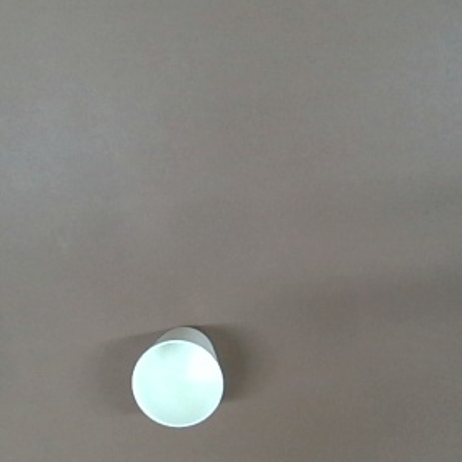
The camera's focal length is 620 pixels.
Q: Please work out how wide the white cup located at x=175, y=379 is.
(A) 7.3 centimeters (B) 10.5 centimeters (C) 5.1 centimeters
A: (A) 7.3 centimeters
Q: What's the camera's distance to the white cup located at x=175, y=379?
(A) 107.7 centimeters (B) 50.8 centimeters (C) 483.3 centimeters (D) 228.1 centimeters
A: (B) 50.8 centimeters
